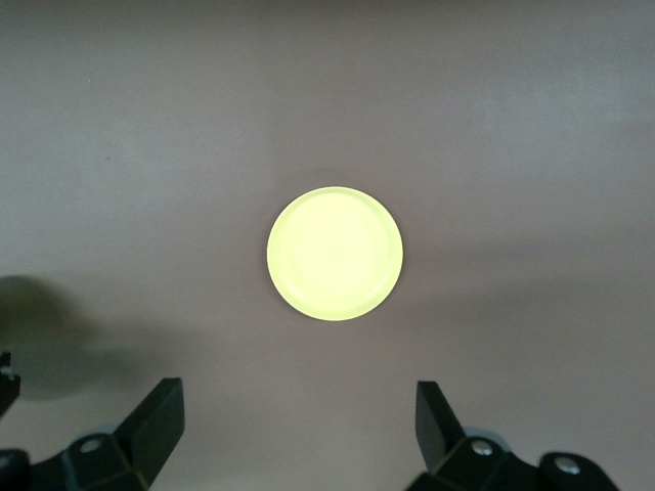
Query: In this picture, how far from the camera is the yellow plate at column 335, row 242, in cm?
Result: 54.7 centimeters
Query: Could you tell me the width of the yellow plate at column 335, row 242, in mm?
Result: 185 millimeters
